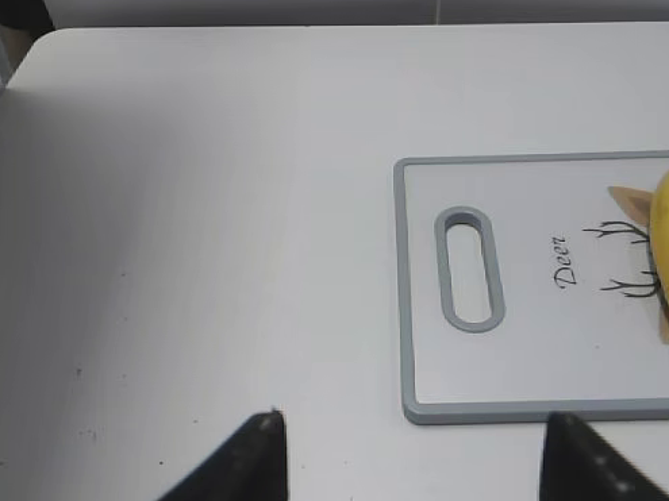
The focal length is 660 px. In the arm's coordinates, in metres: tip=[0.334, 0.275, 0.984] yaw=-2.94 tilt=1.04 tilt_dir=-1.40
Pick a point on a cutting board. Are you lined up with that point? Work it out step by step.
Cutting board: at (569, 332)
Spot straight below the gripper: below the image
Gap right in the image: about 0.115 m
Gap up in the image: about 0.191 m
Image right, in the arm's axes = (cos(yaw), sin(yaw)) = (cos(-2.94), sin(-2.94)) = (-0.980, -0.200)
Image up, in the arm's axes = (-sin(yaw), cos(yaw)) = (0.200, -0.980)
Move = gap right * image right + gap up * image up = 0.115 * (-0.980, -0.200) + 0.191 * (0.200, -0.980) = (-0.075, -0.210) m
Goal = tip + move = (0.334, 0.275) + (-0.075, -0.210) = (0.259, 0.065) m
Length of the move = sqrt((-0.075)^2 + (-0.210)^2) = 0.223 m
Lined up (within 0.02 m)? 0.223 >= 0.02, so no
